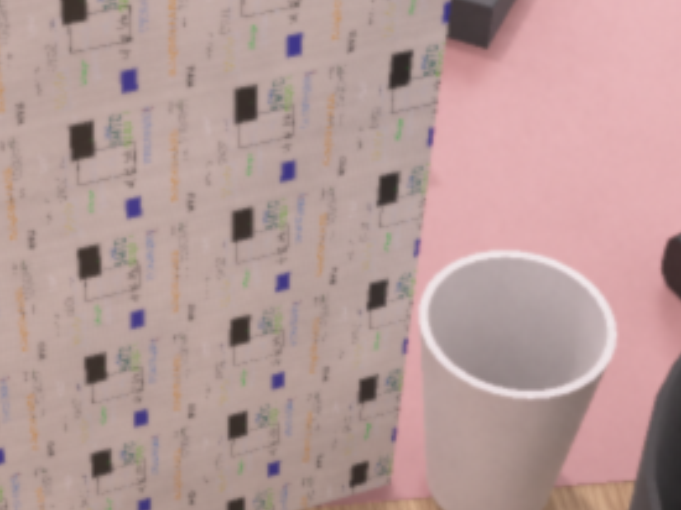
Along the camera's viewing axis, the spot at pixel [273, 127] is 52.7 cm out.
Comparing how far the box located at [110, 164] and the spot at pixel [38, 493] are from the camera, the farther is the spot at pixel [38, 493].
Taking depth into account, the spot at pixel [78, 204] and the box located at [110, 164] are 1.7 cm apart.
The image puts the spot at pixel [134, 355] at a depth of 57.7 cm.
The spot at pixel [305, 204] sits 55.8 cm from the camera.
